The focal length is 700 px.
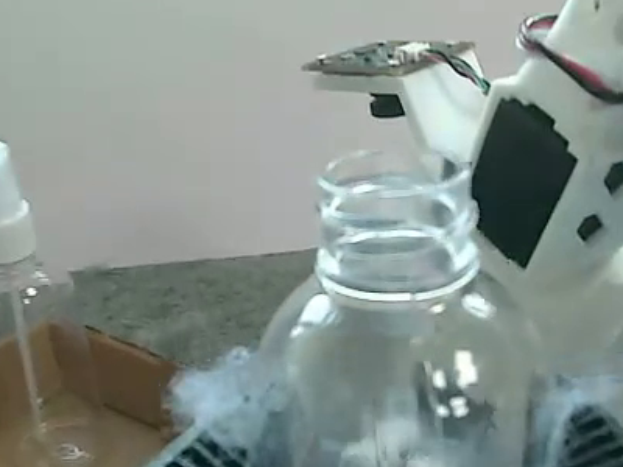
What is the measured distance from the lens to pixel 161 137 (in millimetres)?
431

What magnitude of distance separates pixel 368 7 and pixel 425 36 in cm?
4.0

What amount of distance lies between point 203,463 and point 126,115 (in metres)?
0.341

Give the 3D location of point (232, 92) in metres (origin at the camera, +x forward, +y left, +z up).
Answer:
(0.423, 0.046, 0.083)

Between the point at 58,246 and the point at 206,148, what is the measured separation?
0.377 feet

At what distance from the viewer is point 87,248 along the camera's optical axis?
459 mm

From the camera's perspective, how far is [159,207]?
45.4 centimetres

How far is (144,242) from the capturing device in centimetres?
46.4

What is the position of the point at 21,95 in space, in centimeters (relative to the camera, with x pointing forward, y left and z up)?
(40.4, 16.1, 7.6)

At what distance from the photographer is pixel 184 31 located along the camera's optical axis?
0.402 meters

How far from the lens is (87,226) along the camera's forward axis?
1.480 ft

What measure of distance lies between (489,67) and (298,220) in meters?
0.155

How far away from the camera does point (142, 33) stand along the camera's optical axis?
399mm

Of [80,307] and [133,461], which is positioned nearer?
[133,461]

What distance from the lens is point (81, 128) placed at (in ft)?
1.375

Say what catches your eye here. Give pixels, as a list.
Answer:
- clear bottle (399,365)

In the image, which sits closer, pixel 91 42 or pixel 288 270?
pixel 91 42

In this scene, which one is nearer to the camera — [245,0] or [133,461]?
[133,461]
